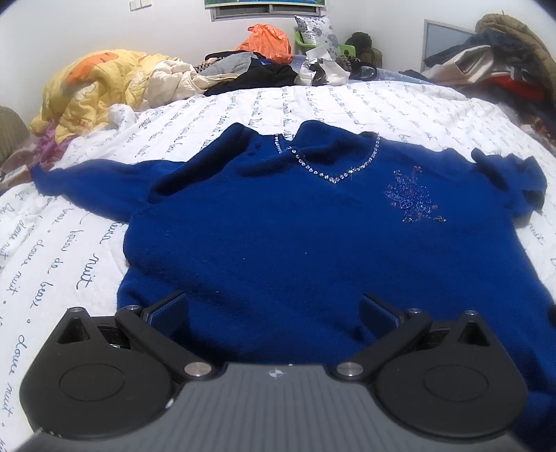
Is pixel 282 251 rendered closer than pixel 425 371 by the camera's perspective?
No

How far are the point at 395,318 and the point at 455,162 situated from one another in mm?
321

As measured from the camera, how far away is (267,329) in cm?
16.0

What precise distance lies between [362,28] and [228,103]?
2666mm

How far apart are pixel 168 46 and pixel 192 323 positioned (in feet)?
7.132

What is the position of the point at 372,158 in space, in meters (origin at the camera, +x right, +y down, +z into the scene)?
(0.126, -0.095, 0.304)

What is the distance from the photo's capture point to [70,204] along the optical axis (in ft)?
0.993

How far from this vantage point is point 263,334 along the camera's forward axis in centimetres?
15.7

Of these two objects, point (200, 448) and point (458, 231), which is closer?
point (200, 448)

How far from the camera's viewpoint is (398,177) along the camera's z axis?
0.278m

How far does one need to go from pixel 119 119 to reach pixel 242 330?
616mm

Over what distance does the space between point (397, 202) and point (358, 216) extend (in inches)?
2.08

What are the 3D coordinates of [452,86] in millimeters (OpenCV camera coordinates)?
(1160, -953, 1171)

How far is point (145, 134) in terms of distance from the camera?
18.06 inches

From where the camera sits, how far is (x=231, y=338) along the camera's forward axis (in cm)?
15.7

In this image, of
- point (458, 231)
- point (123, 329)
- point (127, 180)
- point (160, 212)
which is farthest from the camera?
point (127, 180)

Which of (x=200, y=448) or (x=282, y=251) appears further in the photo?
(x=282, y=251)

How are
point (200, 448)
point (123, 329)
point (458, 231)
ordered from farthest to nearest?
1. point (458, 231)
2. point (123, 329)
3. point (200, 448)

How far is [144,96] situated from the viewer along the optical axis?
0.650 meters

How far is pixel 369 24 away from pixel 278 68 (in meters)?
2.325

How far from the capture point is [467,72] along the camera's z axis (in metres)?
1.000

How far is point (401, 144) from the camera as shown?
0.330 metres

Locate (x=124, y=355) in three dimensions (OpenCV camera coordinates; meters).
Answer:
(-0.042, 0.034, 0.058)
